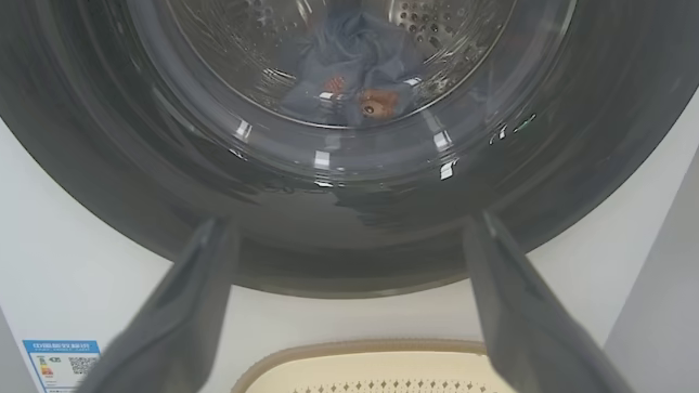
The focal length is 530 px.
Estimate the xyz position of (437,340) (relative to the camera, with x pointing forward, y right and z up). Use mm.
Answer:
(544, 90, -147)

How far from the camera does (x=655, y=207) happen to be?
0.458 meters

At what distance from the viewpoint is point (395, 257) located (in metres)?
0.445

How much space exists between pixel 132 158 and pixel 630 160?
380 mm

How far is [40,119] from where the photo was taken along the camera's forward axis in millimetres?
370

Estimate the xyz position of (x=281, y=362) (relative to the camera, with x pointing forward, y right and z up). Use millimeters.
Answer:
(533, -67, -164)

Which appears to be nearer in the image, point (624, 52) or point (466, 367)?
point (624, 52)

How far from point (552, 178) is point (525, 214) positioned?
0.119 feet

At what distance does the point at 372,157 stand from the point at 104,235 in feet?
0.826

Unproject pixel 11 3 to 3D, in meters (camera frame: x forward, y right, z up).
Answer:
(0.313, -0.203, 0.116)

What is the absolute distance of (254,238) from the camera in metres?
0.445

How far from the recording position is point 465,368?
53.1cm

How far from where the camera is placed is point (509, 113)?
41.7cm

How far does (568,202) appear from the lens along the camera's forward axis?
411 millimetres

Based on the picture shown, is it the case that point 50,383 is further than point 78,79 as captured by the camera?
Yes

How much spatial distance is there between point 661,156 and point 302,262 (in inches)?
12.33

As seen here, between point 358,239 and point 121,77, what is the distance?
8.69 inches

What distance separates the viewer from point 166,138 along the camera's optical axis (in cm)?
41.4

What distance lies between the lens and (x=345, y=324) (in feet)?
1.792

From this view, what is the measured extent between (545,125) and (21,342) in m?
0.565

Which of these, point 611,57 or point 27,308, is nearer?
point 611,57
